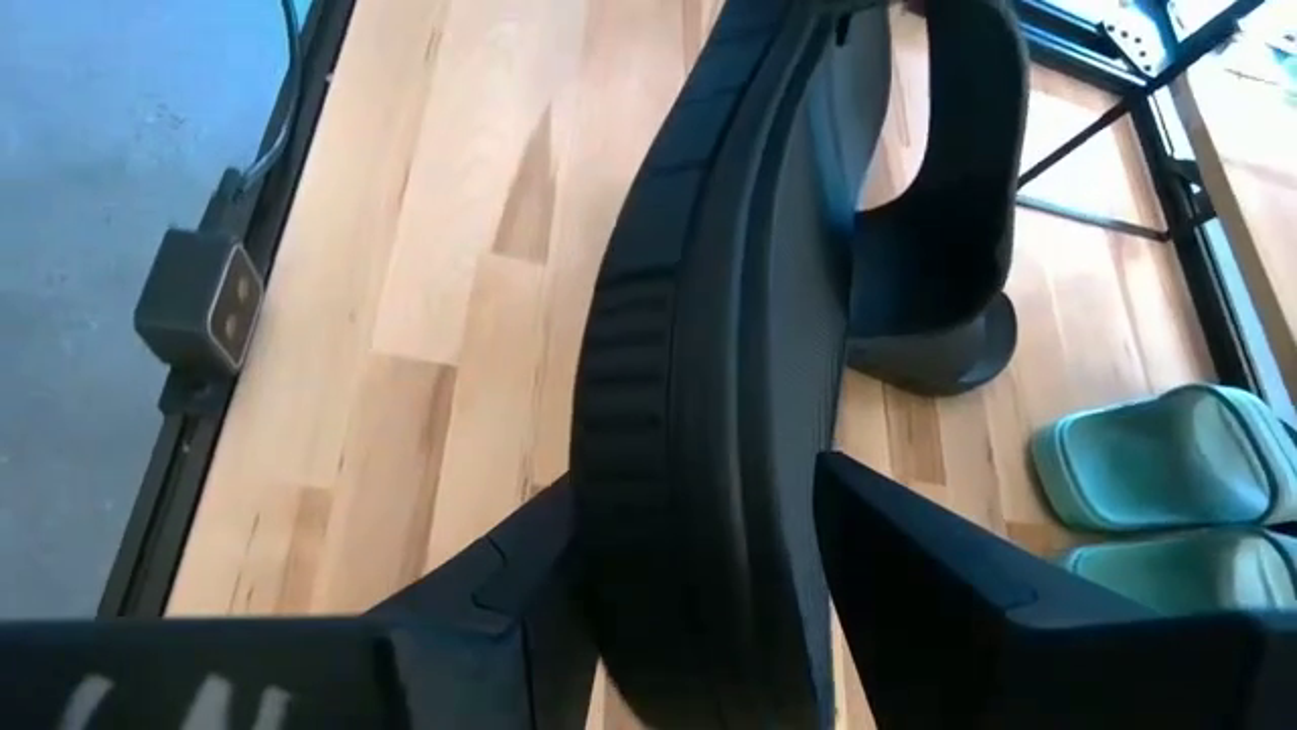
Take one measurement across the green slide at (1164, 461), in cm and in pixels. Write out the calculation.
Actual span ≈ 9.7 cm
Endpoints: (1160, 395), (1168, 527)
Apparent span = √((1168 − 1160)² + (527 − 395)²) = 132 px
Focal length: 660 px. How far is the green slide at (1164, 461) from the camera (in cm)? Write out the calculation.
Distance from the camera = focal length × actual span ÷ apparent span = 660 × 9.7 ÷ 132 = 48.5 cm
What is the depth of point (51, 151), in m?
1.070
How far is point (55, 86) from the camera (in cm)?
111.0
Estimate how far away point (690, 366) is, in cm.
7.3
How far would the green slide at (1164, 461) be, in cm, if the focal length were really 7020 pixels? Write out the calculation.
Distance from the camera = focal length × actual span ÷ apparent span = 7020 × 9.7 ÷ 132 = 515.9 cm
